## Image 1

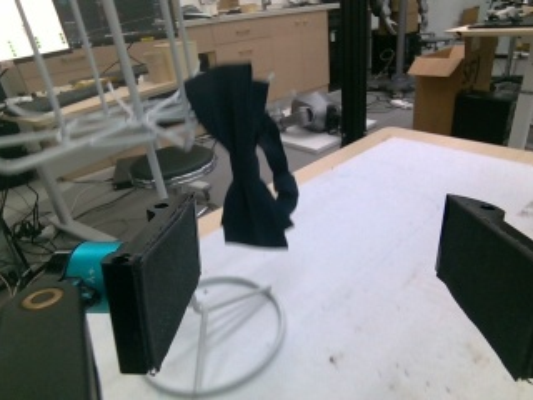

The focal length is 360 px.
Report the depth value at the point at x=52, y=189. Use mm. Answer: 1669 mm.
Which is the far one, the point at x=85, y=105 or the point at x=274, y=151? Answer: The point at x=85, y=105.
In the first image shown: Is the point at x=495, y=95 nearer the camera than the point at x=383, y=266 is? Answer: No.
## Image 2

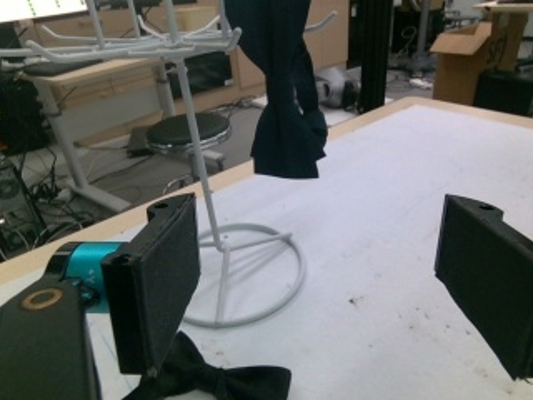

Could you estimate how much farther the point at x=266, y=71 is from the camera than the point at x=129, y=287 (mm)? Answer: 147 mm.
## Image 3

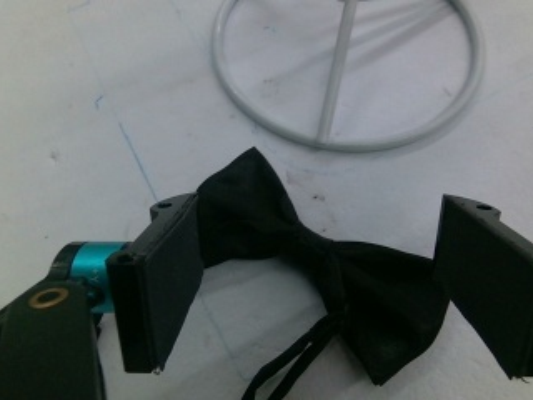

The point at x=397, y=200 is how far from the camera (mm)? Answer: 151 mm.
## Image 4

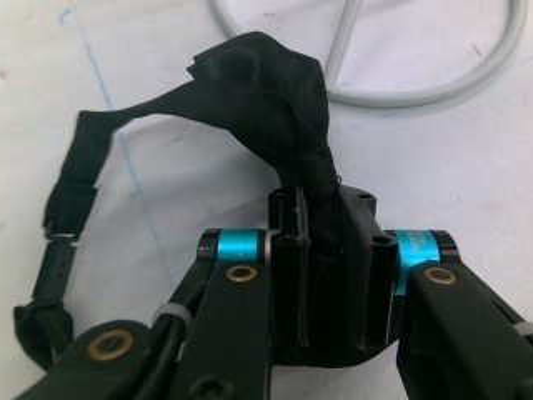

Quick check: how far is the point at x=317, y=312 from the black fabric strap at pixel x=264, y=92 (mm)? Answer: 54 mm.
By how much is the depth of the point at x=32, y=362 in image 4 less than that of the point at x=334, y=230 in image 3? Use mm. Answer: 44 mm.
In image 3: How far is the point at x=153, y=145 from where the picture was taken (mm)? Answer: 168 mm.
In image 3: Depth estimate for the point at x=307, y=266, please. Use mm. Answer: 134 mm.
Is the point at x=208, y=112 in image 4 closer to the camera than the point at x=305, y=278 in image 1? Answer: Yes.
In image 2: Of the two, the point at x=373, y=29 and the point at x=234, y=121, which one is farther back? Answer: The point at x=234, y=121.
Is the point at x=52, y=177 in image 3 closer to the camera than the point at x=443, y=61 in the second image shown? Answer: Yes.
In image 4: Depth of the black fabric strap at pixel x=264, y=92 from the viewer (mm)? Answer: 88 mm.
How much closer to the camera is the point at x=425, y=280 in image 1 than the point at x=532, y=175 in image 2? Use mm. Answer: 80 mm.
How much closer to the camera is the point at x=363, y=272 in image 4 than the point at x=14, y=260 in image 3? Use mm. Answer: 77 mm.
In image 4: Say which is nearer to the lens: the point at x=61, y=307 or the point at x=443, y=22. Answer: The point at x=61, y=307.
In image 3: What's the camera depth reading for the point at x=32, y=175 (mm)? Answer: 165 mm.
